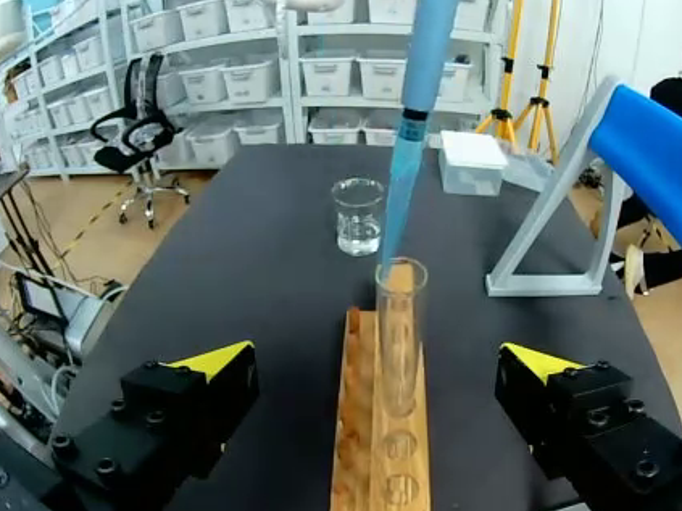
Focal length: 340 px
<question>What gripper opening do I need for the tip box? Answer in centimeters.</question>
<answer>11.8 cm.</answer>
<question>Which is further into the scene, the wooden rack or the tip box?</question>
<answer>The tip box.</answer>
